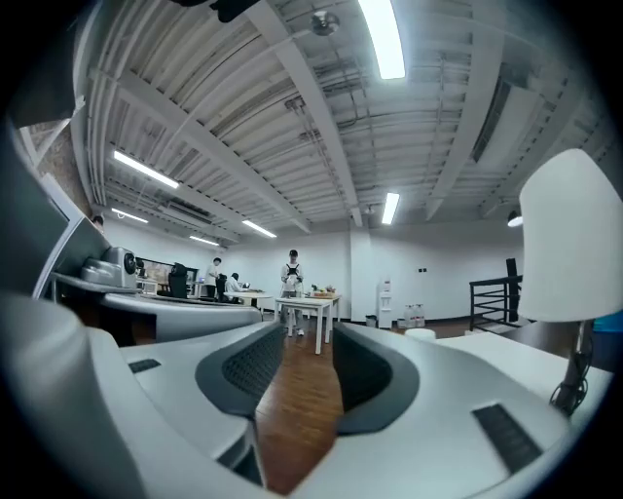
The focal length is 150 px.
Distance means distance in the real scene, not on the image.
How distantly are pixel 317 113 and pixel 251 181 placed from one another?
5.428 ft

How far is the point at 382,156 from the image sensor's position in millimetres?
2031

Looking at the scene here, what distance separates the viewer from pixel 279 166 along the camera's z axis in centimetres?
238.3

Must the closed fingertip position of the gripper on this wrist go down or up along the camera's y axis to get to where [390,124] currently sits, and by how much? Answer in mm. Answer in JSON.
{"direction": "up", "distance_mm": 1710}

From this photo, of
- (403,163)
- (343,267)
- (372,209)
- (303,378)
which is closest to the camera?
(303,378)

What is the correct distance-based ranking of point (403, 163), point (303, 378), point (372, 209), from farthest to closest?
point (372, 209) → point (403, 163) → point (303, 378)

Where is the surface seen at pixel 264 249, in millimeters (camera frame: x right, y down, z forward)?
(-1662, 55, 5185)

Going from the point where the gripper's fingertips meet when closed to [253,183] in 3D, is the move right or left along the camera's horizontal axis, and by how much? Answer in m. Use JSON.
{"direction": "left", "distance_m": 1.020}

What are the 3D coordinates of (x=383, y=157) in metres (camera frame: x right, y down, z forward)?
(1.200, -1.500, 2.047)

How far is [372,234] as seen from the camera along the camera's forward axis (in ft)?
12.63

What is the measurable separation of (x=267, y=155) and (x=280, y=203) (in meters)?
1.20

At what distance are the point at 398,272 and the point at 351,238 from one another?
1.53 meters

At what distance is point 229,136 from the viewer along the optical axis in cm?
171.5

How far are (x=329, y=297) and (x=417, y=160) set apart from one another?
10.905ft

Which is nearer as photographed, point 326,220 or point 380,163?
point 380,163

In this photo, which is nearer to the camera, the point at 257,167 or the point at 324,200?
the point at 257,167

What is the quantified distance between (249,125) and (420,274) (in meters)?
4.58

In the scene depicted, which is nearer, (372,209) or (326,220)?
(372,209)

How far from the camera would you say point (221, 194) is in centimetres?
313.4

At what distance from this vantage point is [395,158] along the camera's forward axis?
2024 millimetres

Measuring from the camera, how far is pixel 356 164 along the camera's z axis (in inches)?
89.48

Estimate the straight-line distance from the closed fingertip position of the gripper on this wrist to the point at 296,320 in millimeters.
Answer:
3150

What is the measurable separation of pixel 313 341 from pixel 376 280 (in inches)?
86.05

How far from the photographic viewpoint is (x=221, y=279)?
3.43 m

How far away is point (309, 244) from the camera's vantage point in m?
4.62

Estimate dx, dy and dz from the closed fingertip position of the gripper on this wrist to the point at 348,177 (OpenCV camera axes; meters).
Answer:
(0.613, -1.184, 2.074)

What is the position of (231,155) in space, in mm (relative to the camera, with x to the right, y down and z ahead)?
(-1259, -1484, 1949)
